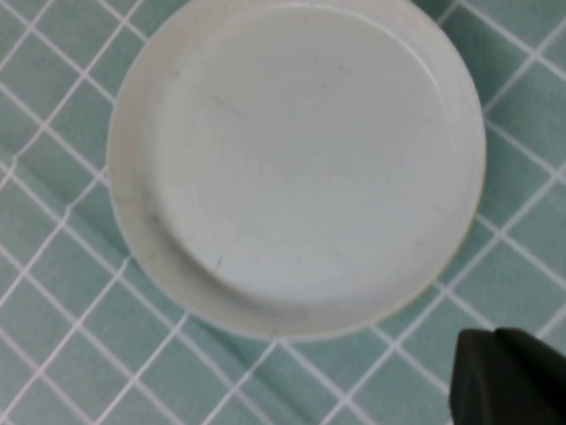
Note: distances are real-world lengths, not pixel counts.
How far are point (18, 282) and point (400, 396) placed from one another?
24.8 centimetres

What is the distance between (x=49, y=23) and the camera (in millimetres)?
360

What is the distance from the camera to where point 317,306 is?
0.983 ft

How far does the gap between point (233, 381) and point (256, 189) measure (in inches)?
4.43

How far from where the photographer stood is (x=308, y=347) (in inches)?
12.03

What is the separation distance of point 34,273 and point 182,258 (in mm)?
104

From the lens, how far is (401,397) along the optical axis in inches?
11.60

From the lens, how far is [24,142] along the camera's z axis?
355 mm

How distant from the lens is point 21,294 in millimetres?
349

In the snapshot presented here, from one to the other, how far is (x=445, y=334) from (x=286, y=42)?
0.620ft

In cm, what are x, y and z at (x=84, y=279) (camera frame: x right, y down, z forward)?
(-12.1, 3.8, 33.9)

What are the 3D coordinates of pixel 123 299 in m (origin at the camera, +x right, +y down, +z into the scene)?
(-0.094, 0.050, 0.332)

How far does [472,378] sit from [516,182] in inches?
8.49

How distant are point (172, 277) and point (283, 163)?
94mm

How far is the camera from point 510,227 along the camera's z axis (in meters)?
0.29

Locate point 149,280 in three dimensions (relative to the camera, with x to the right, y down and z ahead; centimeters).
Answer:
(-7.8, 3.8, 32.9)

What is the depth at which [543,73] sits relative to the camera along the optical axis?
0.950 feet

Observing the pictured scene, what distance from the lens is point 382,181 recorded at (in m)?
0.30
